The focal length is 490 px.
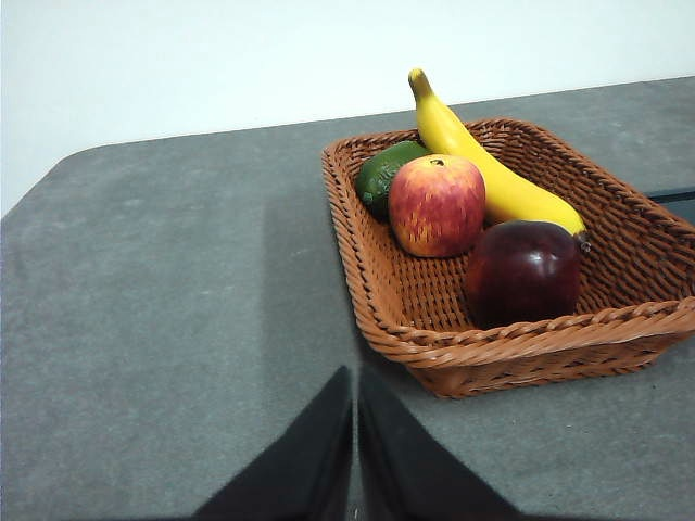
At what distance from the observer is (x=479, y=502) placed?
0.069m

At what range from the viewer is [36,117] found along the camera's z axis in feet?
2.107

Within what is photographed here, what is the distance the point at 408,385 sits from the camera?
0.904 ft

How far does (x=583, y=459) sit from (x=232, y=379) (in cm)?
18.9

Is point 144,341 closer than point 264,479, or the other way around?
point 264,479

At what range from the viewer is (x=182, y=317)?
1.122 ft

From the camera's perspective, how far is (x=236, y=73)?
2.149ft

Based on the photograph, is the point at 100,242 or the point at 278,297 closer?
the point at 278,297

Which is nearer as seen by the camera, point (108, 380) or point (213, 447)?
point (213, 447)

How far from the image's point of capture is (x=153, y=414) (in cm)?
27.1

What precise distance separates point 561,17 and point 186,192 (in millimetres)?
562

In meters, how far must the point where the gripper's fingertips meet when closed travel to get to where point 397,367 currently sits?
0.168

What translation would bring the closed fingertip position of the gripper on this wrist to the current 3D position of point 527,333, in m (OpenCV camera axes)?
(0.073, 0.002, 0.091)

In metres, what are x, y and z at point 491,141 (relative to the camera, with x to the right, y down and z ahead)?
(0.125, -0.110, 0.455)

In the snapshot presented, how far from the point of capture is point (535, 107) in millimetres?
684

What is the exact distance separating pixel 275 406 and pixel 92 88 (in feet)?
1.828

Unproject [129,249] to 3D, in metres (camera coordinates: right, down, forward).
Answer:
(-0.195, -0.011, 0.428)

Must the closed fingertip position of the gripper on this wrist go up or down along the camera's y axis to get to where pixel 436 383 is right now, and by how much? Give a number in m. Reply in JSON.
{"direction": "down", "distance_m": 0.032}

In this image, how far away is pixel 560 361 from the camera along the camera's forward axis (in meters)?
0.244

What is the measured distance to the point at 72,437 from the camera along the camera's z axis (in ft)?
0.857

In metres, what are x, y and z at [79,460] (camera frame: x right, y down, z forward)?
(-0.139, 0.101, 0.249)

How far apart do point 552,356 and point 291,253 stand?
0.750 ft

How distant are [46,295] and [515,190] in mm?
359

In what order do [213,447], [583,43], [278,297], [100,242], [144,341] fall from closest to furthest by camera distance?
[213,447]
[144,341]
[278,297]
[100,242]
[583,43]

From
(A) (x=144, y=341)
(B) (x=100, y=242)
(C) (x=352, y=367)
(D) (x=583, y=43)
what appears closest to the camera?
(C) (x=352, y=367)

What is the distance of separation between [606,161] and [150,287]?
456mm

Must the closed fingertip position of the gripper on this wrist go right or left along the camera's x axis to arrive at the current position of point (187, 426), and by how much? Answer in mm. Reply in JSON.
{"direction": "left", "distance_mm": 91}
